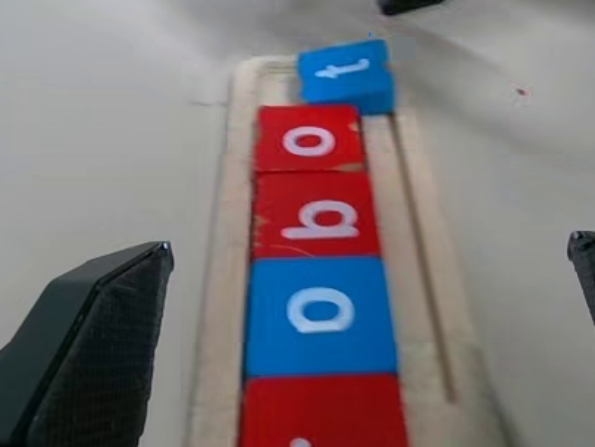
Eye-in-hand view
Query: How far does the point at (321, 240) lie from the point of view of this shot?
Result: about 0.15 meters
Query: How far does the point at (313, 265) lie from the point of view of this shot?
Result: about 0.14 meters
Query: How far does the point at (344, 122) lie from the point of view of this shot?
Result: about 0.18 meters
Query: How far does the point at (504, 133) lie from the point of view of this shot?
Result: about 0.19 meters
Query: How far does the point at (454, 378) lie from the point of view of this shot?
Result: about 0.13 meters
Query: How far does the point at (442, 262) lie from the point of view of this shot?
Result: about 0.15 meters
